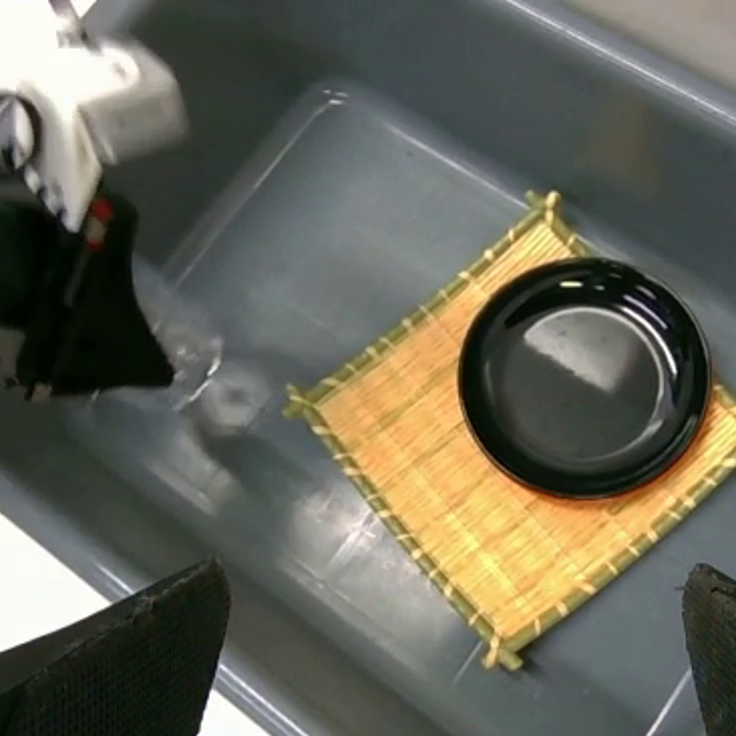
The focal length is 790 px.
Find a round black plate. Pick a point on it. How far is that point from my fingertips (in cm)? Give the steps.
Where the fingertips would meet: at (453, 578), depth: about 14.9 cm
Round black plate: at (584, 373), depth: about 49.1 cm
Ahead = object depth - fingertip depth = 49.1 - 14.9 = 34.2 cm
Right of the fingertips: about 6.8 cm
Down from the fingertips: about -8.4 cm
Distance = sqrt(ahead^2 + right^2 + down^2) = sqrt(34.2^2 + 6.8^2 + (-8.4)^2) = 35.9 cm
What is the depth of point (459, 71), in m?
0.461
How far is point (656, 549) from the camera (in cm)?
48.2
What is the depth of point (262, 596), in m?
0.469
